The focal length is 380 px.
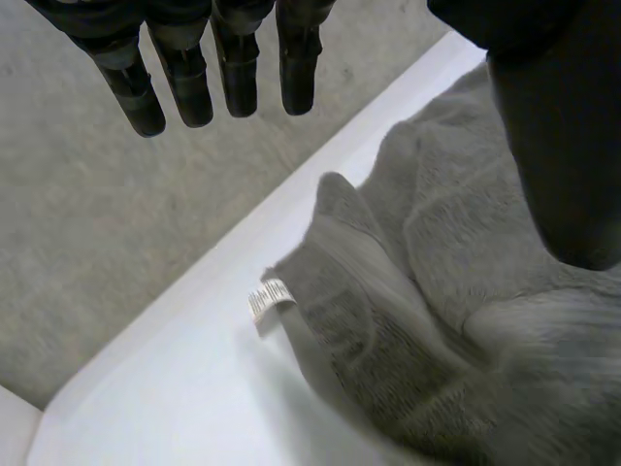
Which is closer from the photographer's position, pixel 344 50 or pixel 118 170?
pixel 118 170

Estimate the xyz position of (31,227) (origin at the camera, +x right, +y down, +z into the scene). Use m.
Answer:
(-0.409, -0.013, 0.552)

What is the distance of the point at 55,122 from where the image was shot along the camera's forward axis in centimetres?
54.9

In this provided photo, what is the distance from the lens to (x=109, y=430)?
374mm

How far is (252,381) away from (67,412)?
362 mm

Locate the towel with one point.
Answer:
(456, 292)

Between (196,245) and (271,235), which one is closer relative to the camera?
(271,235)

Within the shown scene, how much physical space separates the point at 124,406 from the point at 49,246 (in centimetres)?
30.7

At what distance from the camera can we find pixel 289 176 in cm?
72.3

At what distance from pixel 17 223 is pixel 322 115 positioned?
532mm

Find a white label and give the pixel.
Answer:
(270, 300)

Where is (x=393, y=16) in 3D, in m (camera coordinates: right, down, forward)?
(0.170, -0.454, 0.783)

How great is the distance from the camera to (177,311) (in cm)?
52.5

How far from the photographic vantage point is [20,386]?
0.570 metres

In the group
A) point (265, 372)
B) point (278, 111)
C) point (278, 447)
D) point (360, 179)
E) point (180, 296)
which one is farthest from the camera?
point (278, 111)

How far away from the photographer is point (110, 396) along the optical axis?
1.440 feet

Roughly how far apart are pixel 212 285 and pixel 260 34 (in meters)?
0.451

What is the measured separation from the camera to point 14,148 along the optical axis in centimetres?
53.1

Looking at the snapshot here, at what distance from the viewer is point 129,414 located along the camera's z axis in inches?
14.66
